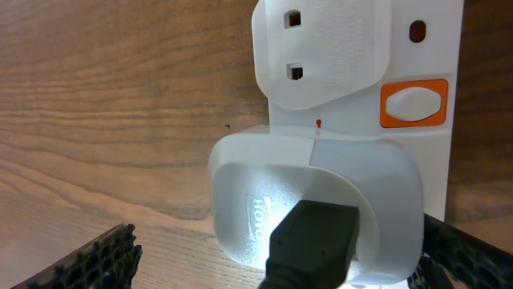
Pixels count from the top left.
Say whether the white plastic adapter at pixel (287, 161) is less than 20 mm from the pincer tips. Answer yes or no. No.
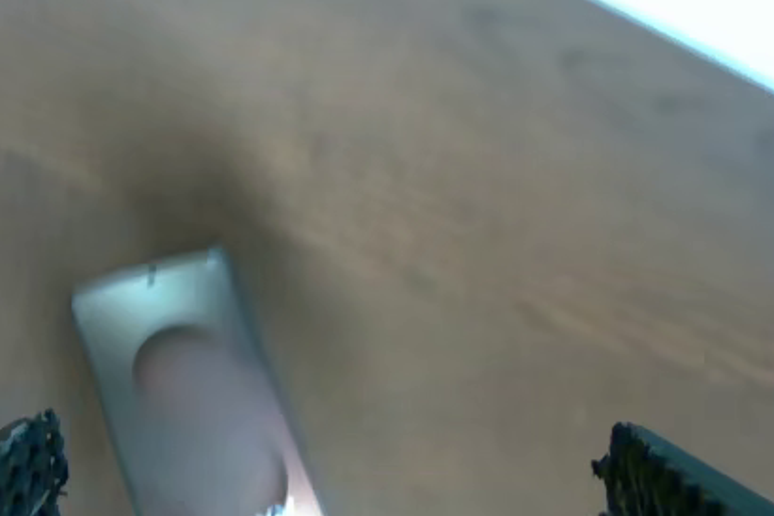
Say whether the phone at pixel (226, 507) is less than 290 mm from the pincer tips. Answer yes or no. Yes.
